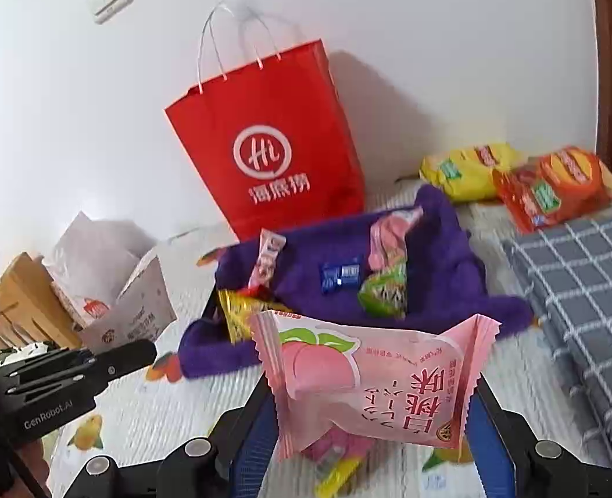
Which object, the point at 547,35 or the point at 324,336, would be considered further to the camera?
the point at 547,35

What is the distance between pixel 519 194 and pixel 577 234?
9.6 centimetres

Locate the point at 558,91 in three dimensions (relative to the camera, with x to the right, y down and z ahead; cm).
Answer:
(41.4, -29.2, 46.3)

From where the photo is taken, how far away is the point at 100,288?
69.2 centimetres

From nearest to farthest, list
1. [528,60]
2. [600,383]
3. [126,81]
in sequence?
[600,383] → [528,60] → [126,81]

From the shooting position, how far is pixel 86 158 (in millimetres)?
661

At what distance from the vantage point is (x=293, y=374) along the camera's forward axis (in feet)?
0.353

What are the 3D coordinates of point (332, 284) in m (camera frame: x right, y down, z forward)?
(0.032, 0.043, 0.433)

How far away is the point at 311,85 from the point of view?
1.404 feet

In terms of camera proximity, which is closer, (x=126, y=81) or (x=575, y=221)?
(x=575, y=221)

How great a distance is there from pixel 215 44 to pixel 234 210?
282mm

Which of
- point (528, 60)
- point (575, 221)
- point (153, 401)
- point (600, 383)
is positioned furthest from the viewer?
point (528, 60)

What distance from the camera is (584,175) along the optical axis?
0.373 m

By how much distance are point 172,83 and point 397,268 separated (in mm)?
496

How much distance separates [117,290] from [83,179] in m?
0.262

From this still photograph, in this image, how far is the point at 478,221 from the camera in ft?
1.489

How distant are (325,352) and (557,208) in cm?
41.7

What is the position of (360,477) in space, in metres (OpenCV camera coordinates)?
(0.038, 0.186, 0.247)

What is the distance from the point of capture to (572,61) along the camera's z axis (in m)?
0.422

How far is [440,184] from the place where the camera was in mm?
481

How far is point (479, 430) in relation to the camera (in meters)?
0.080

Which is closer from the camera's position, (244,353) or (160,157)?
(244,353)

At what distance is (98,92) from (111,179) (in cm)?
19.6
